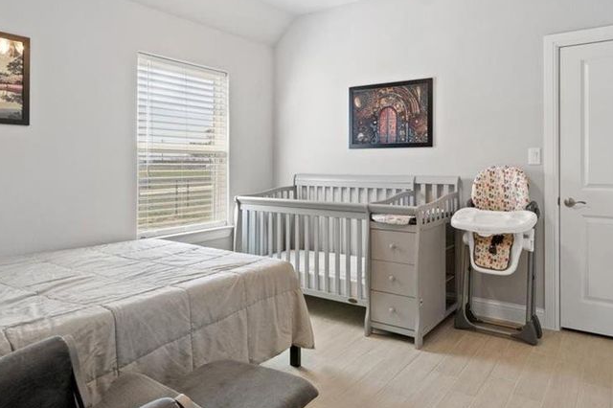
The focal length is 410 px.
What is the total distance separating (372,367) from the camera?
7.94 feet

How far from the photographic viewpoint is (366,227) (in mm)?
2871

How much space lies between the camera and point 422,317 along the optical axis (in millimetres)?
2686

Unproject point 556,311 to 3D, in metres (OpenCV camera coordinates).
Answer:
(1.77, 0.76, 2.77)

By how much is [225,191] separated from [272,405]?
2.80 metres

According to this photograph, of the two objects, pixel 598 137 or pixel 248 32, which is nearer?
pixel 598 137

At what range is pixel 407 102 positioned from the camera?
339 centimetres

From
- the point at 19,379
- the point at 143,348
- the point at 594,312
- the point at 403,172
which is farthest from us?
the point at 403,172

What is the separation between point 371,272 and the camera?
9.34ft

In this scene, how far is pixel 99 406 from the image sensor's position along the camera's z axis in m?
1.32

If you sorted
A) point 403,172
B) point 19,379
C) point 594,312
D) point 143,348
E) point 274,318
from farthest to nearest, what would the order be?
1. point 403,172
2. point 594,312
3. point 274,318
4. point 143,348
5. point 19,379

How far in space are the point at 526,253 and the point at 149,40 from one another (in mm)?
3283

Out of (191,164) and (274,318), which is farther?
(191,164)

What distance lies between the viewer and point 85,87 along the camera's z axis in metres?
3.01

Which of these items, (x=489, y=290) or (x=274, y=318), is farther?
(x=489, y=290)

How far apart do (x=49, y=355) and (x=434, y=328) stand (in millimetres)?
2345

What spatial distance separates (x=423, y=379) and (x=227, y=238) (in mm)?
2322

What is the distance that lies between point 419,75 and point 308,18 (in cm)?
139

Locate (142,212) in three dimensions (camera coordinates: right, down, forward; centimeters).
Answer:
(-128, 6, 341)

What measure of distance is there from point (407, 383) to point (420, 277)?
2.24 ft

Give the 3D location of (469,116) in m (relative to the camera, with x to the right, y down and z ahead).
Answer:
(1.28, -0.69, 3.07)

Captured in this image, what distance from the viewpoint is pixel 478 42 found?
118 inches

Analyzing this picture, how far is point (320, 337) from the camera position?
113 inches
